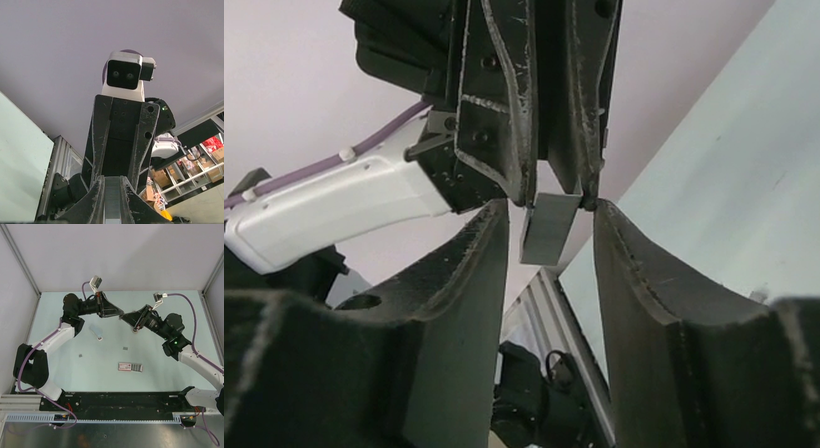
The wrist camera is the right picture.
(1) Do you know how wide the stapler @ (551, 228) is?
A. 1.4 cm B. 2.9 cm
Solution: A
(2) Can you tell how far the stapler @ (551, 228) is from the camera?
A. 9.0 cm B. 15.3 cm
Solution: B
